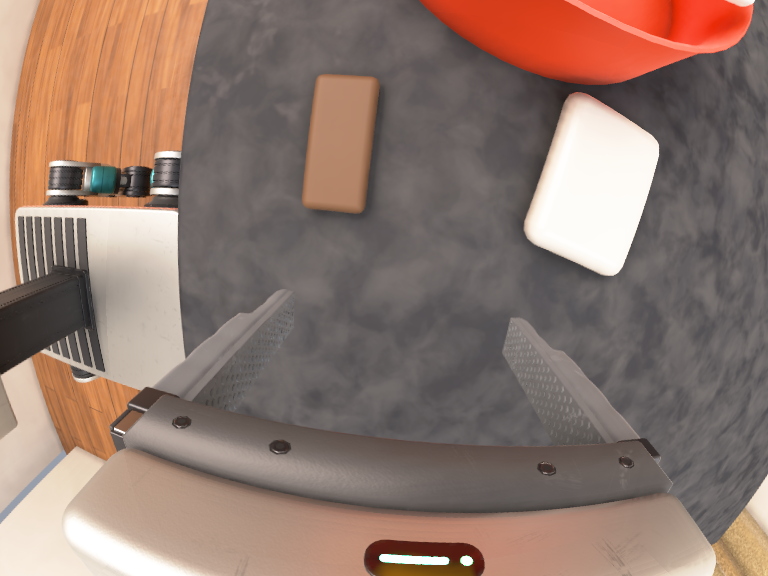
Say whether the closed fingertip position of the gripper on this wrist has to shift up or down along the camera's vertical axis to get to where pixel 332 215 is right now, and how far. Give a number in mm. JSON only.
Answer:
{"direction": "up", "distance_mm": 90}

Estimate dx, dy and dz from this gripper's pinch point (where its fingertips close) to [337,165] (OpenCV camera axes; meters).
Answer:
(-0.052, -0.130, 0.093)

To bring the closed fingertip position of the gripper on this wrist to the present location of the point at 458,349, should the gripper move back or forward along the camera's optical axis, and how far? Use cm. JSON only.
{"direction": "forward", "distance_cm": 15.4}

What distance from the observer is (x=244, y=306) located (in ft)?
1.175

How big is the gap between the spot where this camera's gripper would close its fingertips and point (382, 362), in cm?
17.2

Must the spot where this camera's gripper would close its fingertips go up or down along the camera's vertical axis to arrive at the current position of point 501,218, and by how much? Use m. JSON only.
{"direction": "up", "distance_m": 0.088}

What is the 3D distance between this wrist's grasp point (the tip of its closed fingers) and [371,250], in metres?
0.143

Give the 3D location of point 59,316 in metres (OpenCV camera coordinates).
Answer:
(-0.576, 0.051, 0.440)

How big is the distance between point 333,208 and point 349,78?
12.2 cm

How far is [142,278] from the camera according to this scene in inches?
19.76

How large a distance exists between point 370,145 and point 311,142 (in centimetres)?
5.3

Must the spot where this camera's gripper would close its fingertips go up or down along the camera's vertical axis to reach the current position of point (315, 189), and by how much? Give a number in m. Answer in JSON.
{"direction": "up", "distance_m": 0.110}

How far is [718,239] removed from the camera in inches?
12.21

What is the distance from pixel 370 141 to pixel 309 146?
0.055 m

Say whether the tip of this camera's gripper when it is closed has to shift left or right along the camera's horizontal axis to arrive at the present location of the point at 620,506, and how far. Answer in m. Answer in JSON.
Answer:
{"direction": "right", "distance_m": 0.039}

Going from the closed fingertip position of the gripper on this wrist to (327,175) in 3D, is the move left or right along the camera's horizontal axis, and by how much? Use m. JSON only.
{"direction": "left", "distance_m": 0.061}

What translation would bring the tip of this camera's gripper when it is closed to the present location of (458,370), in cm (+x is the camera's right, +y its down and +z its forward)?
(7.0, 6.8, 16.1)

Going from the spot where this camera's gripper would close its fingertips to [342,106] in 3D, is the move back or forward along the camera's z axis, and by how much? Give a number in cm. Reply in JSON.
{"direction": "forward", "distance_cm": 7.8}

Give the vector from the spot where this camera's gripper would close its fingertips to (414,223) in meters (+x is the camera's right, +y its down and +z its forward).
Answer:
(0.018, -0.082, 0.121)

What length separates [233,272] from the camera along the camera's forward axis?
13.71 inches
